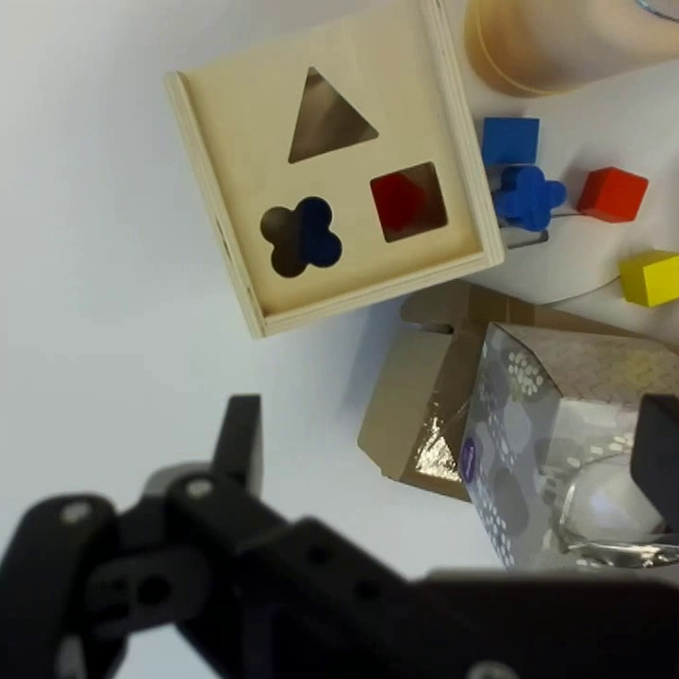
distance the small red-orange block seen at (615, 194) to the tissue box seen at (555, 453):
0.221 m
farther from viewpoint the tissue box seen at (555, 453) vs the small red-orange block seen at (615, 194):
the small red-orange block
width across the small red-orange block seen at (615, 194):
0.038 m
